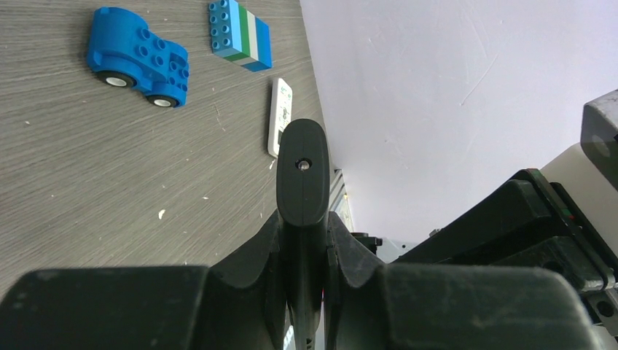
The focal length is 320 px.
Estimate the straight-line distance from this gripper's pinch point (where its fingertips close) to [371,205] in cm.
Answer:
72.8

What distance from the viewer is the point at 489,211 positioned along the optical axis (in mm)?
158

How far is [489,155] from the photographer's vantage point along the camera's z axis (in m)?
0.70

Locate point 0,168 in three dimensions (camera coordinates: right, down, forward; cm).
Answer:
(-19.9, -0.4, 20.1)

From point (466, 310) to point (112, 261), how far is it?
301 millimetres

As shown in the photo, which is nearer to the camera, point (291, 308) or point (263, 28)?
point (291, 308)

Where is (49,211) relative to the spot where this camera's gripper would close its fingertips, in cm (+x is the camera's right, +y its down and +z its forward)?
(-18.3, 0.7, 7.4)

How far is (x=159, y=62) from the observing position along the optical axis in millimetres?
275

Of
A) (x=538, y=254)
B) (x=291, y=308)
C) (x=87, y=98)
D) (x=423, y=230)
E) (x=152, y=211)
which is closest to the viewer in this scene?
(x=291, y=308)

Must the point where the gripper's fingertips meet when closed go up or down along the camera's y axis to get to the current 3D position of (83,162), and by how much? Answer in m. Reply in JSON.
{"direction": "up", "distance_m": 0.029}

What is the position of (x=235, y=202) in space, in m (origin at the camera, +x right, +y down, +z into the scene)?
(-0.099, 0.036, 0.424)

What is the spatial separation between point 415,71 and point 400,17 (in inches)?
4.52

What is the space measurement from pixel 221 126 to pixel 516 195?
1.122 feet

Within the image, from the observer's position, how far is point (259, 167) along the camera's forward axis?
1.585 feet

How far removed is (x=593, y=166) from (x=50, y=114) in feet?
1.10

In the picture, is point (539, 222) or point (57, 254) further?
point (57, 254)

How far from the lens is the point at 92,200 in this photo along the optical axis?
252mm

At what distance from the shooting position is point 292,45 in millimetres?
624

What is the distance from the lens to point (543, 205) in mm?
146

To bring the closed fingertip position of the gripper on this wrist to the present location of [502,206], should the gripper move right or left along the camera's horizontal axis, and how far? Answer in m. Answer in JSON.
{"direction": "right", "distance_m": 0.098}

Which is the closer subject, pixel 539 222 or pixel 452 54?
pixel 539 222

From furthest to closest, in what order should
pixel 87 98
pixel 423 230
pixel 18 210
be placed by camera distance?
pixel 423 230
pixel 87 98
pixel 18 210

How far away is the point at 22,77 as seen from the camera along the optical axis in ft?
0.70

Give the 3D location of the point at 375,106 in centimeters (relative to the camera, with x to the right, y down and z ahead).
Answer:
(15.7, -16.2, 74.1)

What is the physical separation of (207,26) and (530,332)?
1.449ft

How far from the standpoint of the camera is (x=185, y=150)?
1.137ft

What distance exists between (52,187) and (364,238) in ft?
1.46
